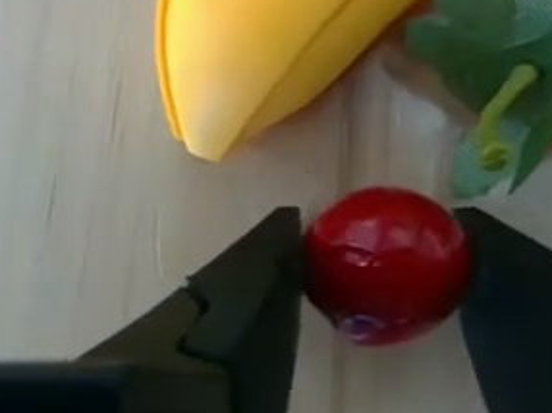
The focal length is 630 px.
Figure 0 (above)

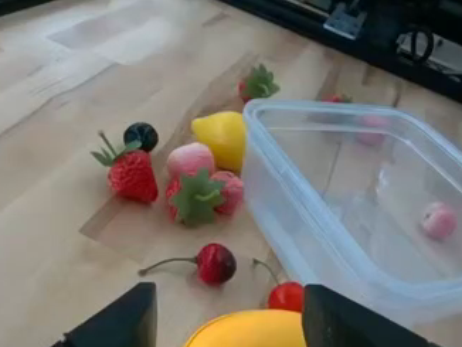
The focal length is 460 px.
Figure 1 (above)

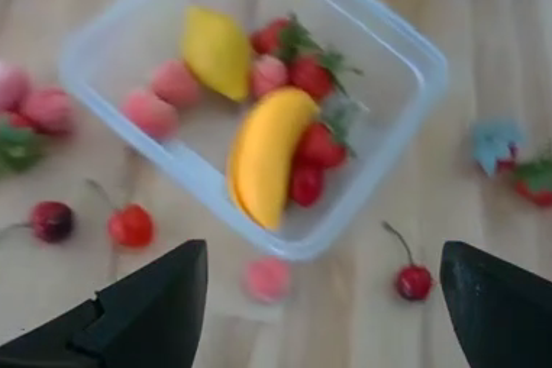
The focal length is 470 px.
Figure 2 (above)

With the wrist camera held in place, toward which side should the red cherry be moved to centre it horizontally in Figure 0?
Left
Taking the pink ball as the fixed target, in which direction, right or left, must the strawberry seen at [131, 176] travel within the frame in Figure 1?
Right
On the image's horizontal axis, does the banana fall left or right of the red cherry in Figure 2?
Left
